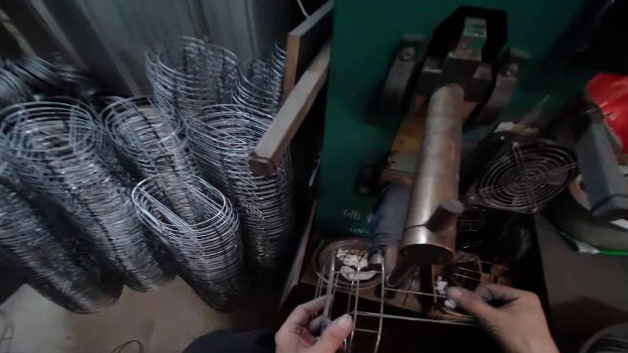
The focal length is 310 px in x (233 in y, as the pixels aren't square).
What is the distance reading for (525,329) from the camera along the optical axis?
260 mm

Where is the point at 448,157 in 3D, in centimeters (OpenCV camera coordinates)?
(12.5, -2.1, 29.8)

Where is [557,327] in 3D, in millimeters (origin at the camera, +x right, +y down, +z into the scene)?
(529, 421, 566)

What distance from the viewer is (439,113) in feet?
1.212

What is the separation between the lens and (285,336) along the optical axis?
0.275m

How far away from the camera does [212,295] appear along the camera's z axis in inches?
32.38

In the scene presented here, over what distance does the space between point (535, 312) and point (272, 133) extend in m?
0.391

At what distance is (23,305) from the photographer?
897mm

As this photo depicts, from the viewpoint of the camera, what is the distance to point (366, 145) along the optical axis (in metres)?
0.621

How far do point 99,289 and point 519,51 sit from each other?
121.1 cm

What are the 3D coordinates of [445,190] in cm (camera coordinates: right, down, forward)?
(10.9, 1.6, 25.8)

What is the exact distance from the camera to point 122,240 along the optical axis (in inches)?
29.80

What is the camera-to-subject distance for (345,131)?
24.00 inches

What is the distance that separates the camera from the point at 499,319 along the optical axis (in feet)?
0.898

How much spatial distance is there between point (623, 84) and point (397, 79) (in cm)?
34.4
